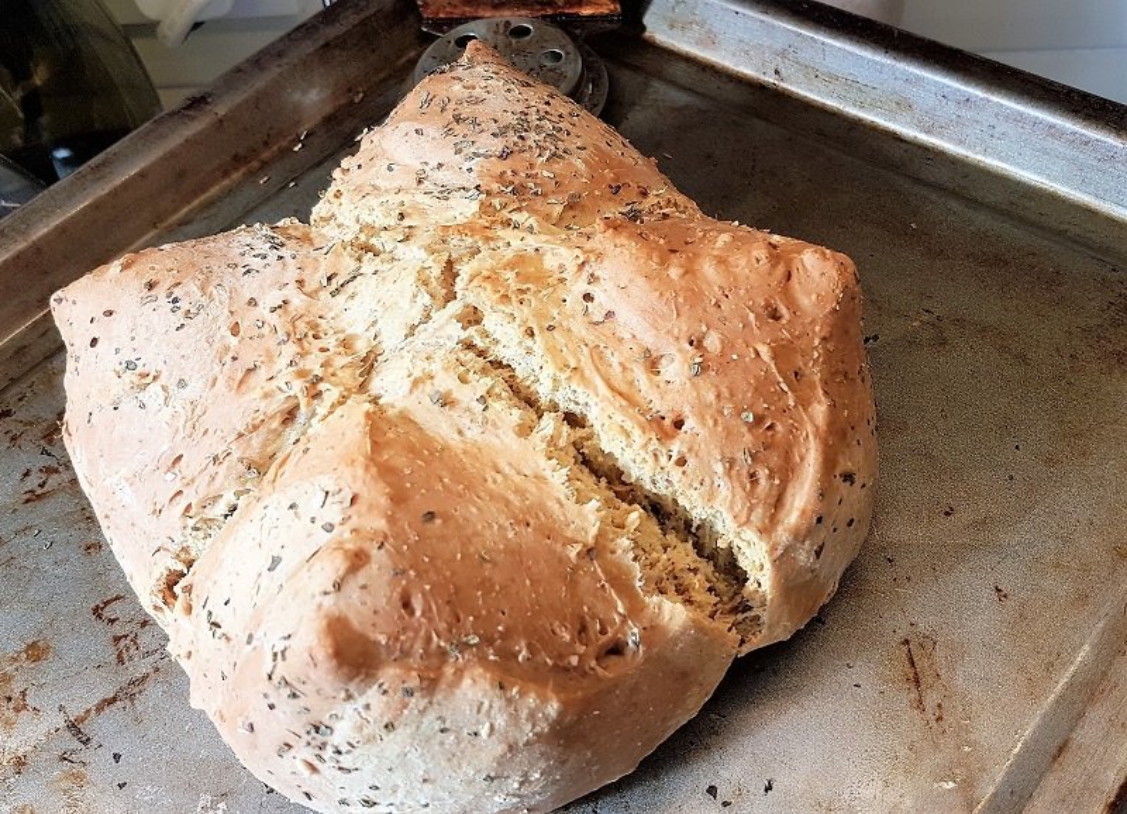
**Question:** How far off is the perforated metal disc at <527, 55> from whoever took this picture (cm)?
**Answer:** roughly 60 cm

